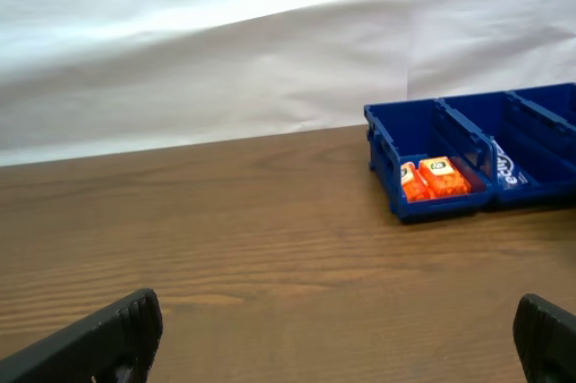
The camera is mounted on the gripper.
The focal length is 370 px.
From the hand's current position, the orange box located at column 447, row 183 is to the right.
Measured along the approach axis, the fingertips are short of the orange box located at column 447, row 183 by 29.1 centimeters.
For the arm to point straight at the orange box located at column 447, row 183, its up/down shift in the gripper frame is 10.7 centimeters down.
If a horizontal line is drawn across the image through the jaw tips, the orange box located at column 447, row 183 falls above it.
